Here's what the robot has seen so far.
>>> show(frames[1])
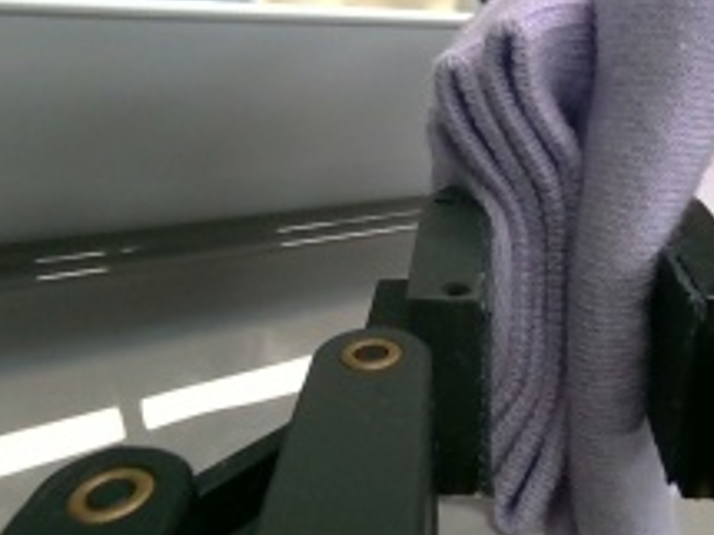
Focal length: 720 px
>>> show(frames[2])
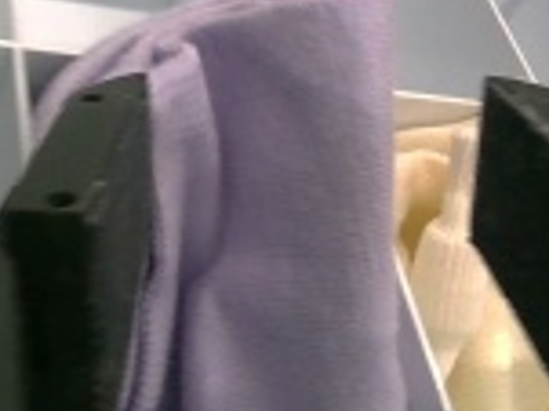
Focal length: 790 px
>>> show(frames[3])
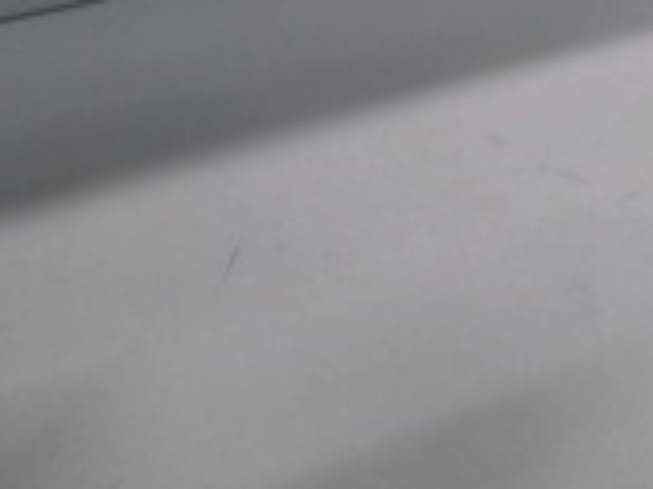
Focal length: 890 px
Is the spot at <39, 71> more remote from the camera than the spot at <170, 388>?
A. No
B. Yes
B.
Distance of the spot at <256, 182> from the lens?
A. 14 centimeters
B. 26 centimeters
A.
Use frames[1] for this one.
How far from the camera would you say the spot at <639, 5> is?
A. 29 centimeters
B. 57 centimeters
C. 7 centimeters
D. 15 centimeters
C.
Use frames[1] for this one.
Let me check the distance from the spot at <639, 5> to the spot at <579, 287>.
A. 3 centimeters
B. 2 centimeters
A.
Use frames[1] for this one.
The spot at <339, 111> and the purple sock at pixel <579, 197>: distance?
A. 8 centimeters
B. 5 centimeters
A.
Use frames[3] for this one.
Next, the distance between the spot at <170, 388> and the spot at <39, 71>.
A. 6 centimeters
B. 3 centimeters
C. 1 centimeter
A.
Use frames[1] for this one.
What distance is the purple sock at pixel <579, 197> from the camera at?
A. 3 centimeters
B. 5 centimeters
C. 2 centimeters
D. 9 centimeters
D.
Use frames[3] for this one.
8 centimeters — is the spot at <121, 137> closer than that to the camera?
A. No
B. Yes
A.
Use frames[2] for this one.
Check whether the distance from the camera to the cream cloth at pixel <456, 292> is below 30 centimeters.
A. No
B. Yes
B.
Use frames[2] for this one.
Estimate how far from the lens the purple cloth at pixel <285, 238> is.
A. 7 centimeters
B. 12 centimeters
B.
